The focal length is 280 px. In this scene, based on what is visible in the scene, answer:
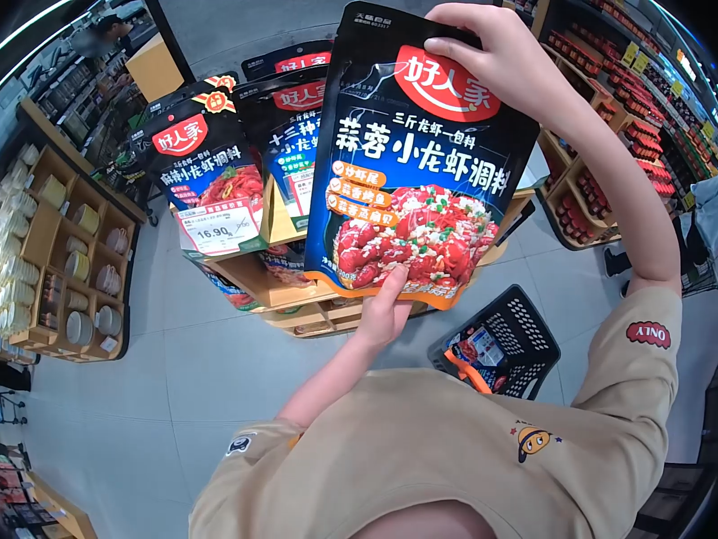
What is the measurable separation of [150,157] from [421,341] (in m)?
1.415

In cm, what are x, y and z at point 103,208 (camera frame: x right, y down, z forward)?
(-203.0, -52.2, 144.6)

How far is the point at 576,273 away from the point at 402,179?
220.7cm

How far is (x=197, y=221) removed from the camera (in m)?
0.407

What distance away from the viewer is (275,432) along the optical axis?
30.6 cm

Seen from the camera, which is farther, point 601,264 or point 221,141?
point 601,264

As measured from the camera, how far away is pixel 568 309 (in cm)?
164.2

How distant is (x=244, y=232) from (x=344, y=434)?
35.3 centimetres

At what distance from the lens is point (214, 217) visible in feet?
1.329

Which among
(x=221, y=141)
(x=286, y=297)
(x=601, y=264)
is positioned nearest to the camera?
(x=221, y=141)

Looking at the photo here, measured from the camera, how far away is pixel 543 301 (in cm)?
163.2

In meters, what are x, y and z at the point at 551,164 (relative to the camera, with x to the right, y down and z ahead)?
(1.343, -0.742, 1.472)

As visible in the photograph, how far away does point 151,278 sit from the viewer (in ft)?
5.460

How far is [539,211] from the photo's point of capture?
1787 millimetres

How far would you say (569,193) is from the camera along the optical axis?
1463 mm

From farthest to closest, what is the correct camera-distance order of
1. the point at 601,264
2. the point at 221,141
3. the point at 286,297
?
the point at 601,264 > the point at 286,297 > the point at 221,141

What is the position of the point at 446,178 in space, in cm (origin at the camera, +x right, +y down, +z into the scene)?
(7.1, -7.4, 20.8)

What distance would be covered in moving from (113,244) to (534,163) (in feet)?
8.356

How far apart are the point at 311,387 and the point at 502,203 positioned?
0.307 m

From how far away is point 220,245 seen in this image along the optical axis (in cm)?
45.8

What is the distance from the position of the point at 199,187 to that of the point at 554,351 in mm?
1314

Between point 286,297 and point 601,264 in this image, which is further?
point 601,264
